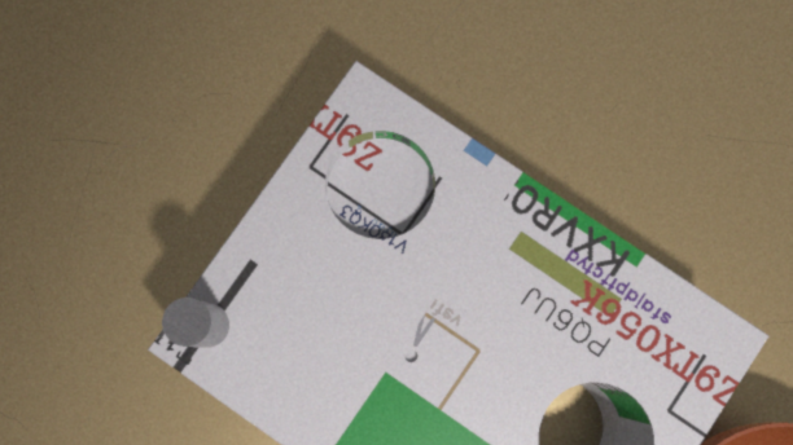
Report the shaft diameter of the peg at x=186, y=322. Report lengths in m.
0.017 m
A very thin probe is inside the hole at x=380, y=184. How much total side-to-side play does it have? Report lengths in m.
0.044 m
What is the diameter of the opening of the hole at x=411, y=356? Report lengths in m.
0.005 m
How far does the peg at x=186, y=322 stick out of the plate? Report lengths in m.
0.032 m
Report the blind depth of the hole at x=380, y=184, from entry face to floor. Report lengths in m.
0.011 m
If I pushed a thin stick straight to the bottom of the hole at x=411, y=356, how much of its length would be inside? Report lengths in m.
0.003 m
